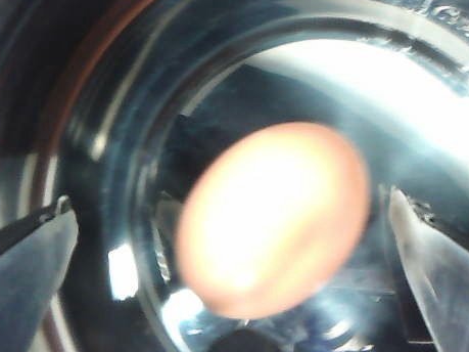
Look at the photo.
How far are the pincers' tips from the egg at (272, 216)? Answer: 29 millimeters, roughly.
